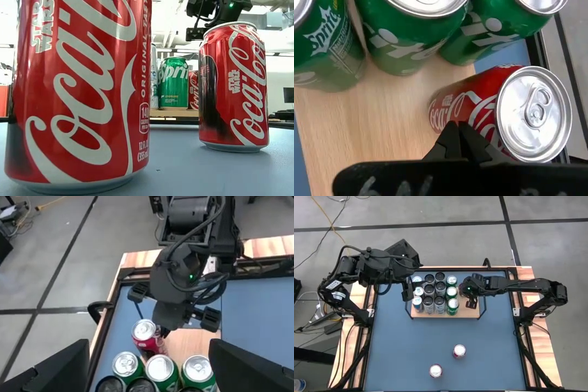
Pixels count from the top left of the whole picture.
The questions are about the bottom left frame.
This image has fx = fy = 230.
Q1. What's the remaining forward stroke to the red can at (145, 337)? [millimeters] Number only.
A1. 343

